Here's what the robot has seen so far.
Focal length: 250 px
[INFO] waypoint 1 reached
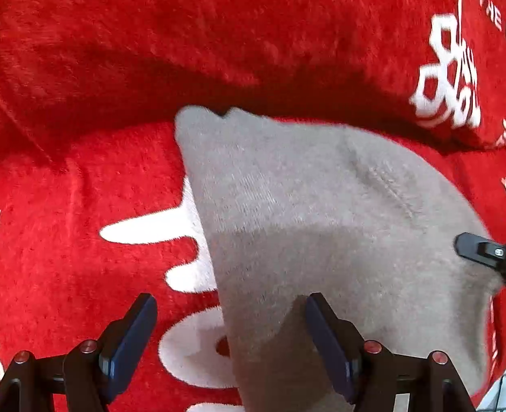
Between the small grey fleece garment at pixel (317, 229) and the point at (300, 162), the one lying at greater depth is the point at (300, 162).
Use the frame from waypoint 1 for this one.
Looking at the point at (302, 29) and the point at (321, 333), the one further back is the point at (302, 29).
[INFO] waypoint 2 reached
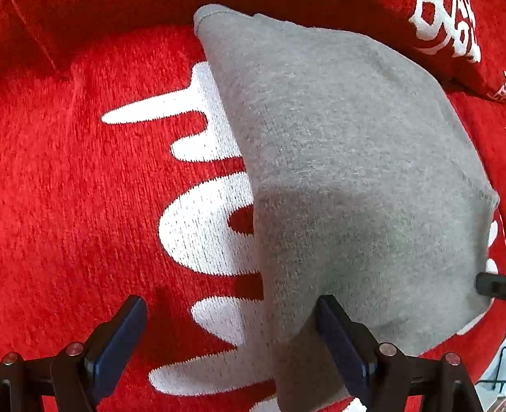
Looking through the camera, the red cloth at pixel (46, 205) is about 131mm away.
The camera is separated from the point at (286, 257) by 115mm.
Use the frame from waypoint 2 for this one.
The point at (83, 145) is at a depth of 146mm.
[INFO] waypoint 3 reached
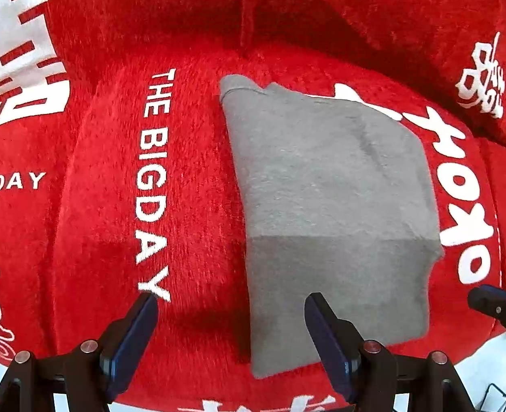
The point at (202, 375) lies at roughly 217mm from the camera.
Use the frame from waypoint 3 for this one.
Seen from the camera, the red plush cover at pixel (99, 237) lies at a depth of 235mm.
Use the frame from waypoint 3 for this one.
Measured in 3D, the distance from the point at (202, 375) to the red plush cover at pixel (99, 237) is 189mm.
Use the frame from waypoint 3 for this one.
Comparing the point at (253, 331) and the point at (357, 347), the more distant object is the point at (253, 331).
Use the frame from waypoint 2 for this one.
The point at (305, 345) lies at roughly 104mm from the camera.
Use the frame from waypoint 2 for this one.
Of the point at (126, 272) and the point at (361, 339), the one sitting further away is the point at (126, 272).
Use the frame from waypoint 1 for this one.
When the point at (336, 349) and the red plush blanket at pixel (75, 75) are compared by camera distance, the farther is the red plush blanket at pixel (75, 75).
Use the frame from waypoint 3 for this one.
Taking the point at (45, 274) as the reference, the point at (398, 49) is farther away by 47mm.
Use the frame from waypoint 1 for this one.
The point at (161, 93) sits 158mm from the camera.
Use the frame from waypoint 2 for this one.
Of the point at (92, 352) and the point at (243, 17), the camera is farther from the point at (243, 17).
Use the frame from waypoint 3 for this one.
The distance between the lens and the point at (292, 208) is 205mm.
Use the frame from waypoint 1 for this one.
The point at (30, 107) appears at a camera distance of 113mm.
